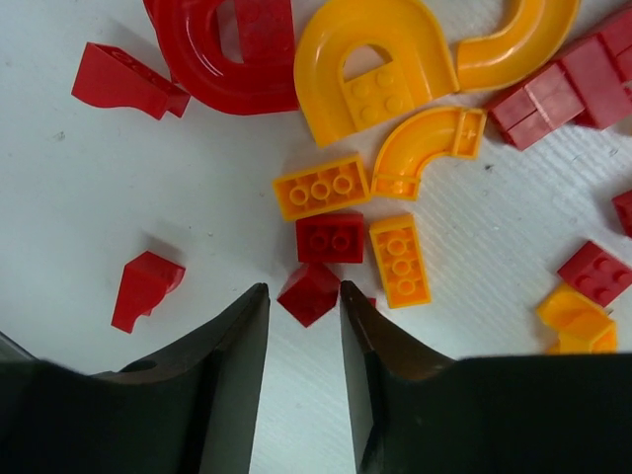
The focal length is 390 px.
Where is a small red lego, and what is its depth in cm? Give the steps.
Location: (593, 272)
Endpoints: (583, 293), (610, 254)
Span in the image = √((610 − 583)² + (293 − 254)²) = 47 px
Physical span ≈ 1.5 cm
Depth = focal length × physical span / span in the image = 390 × 1.5 / 47 = 12.4 cm
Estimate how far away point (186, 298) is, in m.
0.171
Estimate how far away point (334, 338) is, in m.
0.165
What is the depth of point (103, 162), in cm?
15.5
